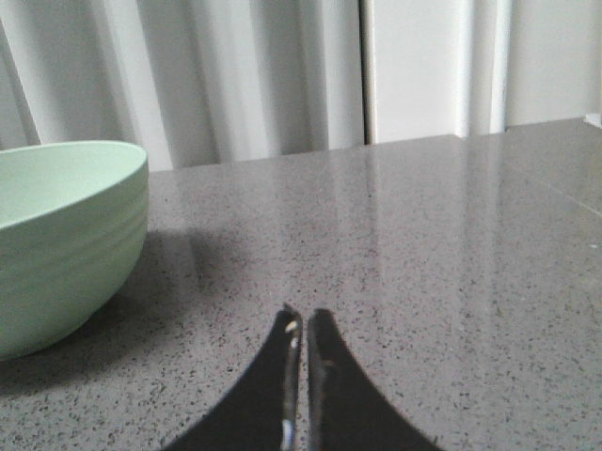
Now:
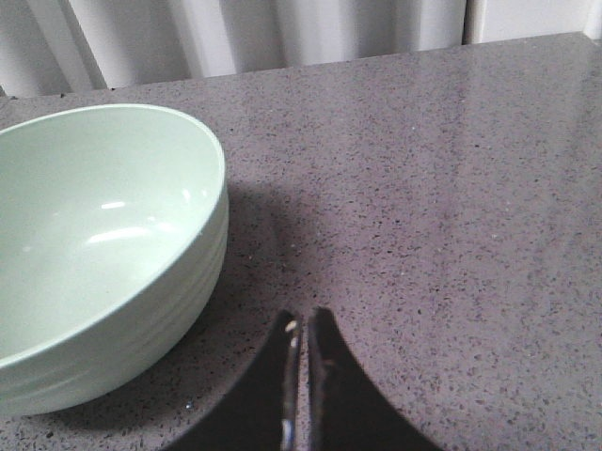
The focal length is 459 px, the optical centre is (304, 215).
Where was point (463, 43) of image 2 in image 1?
[363, 145]
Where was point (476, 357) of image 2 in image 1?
[359, 312]
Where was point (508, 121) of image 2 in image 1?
[395, 182]
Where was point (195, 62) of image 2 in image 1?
hidden
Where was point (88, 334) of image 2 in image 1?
[14, 233]
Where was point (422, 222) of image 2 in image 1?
[323, 240]
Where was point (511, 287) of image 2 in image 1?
[391, 270]
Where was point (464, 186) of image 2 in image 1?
[358, 218]
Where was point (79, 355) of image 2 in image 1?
[3, 256]
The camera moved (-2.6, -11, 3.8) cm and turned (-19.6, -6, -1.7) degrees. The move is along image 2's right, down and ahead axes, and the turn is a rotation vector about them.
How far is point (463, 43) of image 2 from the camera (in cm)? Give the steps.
In image 1: (363, 145)
Lens distortion: small
Without the rotation = (363, 145) rotated by (19.6, 6, 1.7) degrees = (429, -33)
Shift in y = -33 - 43 = -76 px
Pixels from centre = -33 - 215 = -248 px
Depth = (focal length · move down - pixels from centre · move ahead) / shift = (459 · (-11) - (-248) · 3.8) / (-76) = (-5049 - (-942.4)) / (-76) = -4106.6 / (-76) = 54.0 cm
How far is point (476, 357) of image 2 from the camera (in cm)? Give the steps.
In image 1: (359, 312)
Lens distortion: small
Without the rotation = (359, 312) rotated by (19.6, 6, 1.7) degrees = (407, 156)
Shift in y = 156 - 357 = -201 px
Pixels from centre = 156 - 215 = -59 px
Depth = (focal length · move down - pixels from centre · move ahead) / shift = (459 · (-11) - (-59) · 3.8) / (-201) = (-5049 - (-224.2)) / (-201) = -4824.8 / (-201) = 24.0 cm
